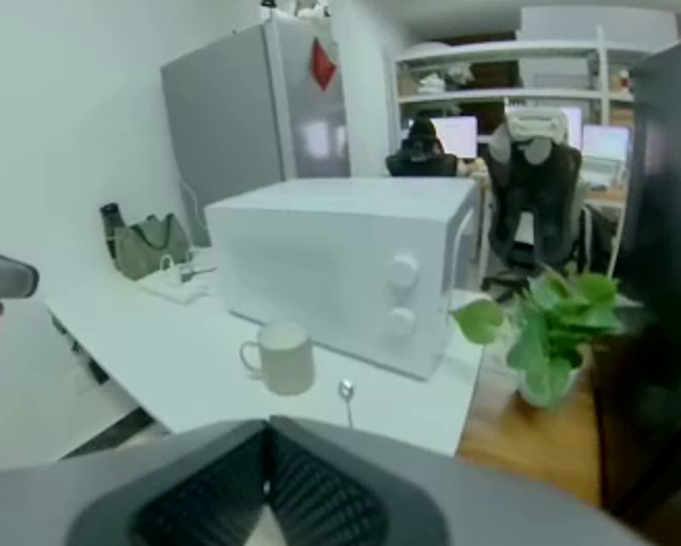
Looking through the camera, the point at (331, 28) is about 164.6 centimeters away.
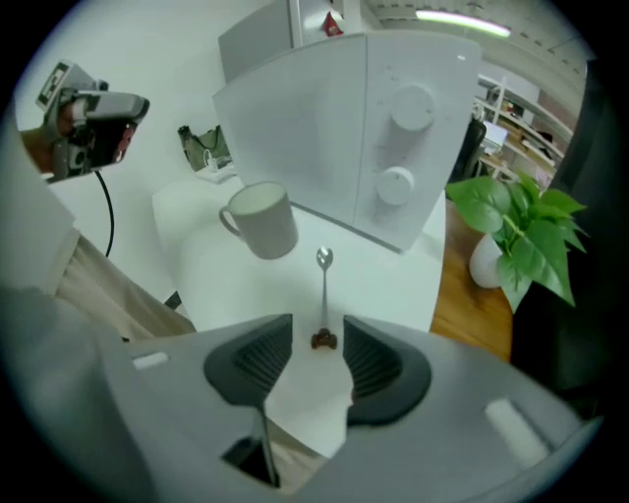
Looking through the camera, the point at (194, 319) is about 16.6 centimeters away.
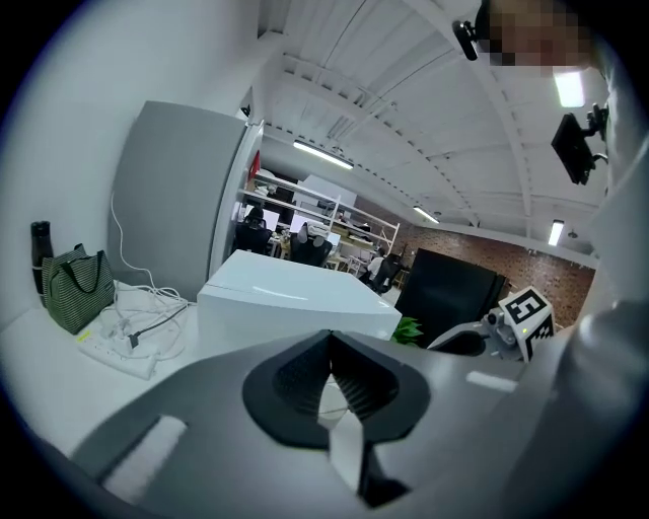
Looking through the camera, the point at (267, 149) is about 290.6 centimeters away.
